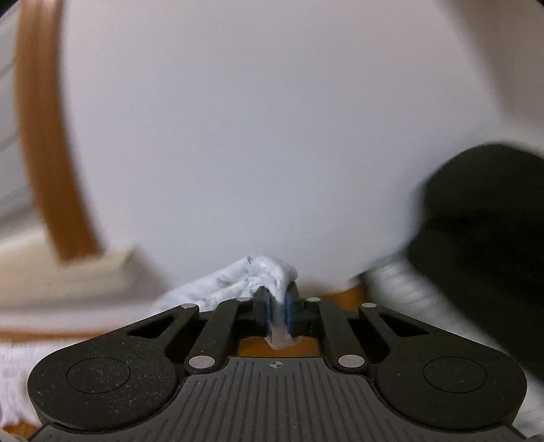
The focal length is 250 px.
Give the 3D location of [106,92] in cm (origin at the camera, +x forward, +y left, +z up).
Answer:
(18.0, 15.6, 12.8)

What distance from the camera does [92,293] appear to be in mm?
250

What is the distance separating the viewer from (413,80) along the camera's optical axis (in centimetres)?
24.5

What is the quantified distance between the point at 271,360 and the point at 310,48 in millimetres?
268

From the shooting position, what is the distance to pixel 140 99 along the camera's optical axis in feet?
0.632

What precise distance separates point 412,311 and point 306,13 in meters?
0.316

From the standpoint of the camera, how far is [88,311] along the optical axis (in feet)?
0.855

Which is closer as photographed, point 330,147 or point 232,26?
point 232,26

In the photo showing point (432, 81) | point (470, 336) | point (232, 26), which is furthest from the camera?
point (432, 81)

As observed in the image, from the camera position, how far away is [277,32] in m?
0.201

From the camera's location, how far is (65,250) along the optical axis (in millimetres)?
215

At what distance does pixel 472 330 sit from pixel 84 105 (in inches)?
15.74

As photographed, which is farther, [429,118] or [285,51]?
[429,118]

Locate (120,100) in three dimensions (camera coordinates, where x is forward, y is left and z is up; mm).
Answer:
(187, 142, 118)

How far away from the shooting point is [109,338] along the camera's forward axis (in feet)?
0.203

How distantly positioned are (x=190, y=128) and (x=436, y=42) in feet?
1.108

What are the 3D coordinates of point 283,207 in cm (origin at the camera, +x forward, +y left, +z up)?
(26.6, -1.0, 2.2)

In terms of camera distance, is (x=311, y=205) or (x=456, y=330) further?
(x=311, y=205)

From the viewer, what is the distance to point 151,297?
274 millimetres

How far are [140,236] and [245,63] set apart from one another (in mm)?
200

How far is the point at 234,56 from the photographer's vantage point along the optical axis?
20.1cm

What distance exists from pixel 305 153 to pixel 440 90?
222 mm

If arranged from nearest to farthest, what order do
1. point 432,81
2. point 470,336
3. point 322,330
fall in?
point 322,330
point 470,336
point 432,81
